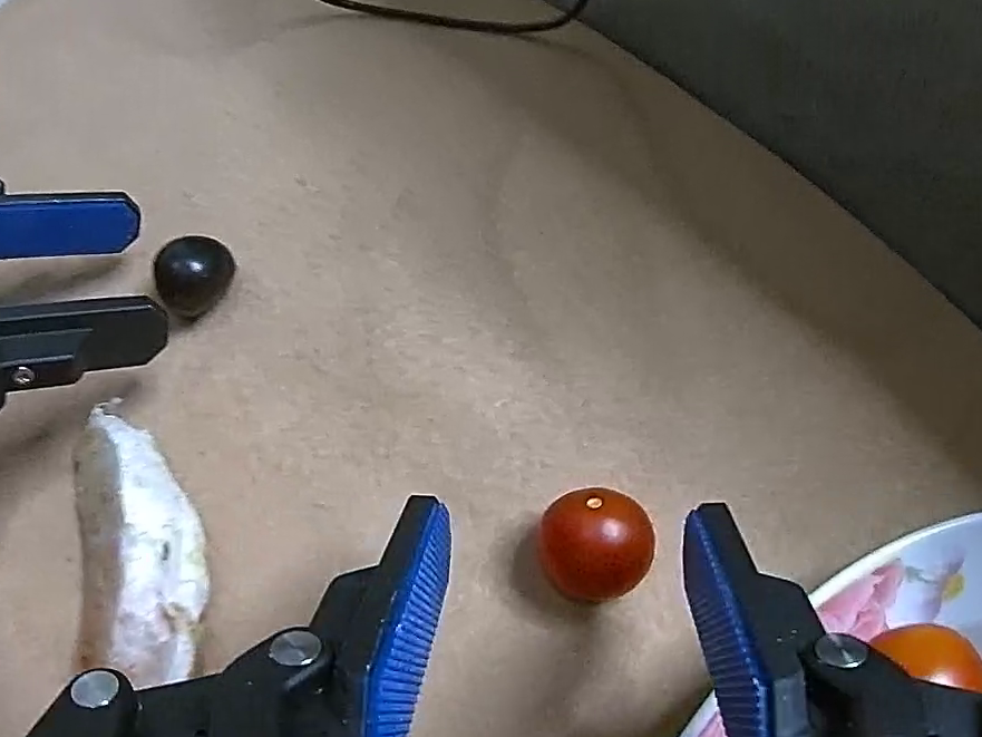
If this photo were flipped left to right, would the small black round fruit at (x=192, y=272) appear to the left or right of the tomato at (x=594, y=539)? Right.
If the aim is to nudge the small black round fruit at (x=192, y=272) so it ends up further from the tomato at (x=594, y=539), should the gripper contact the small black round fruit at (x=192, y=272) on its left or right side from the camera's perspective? Right.
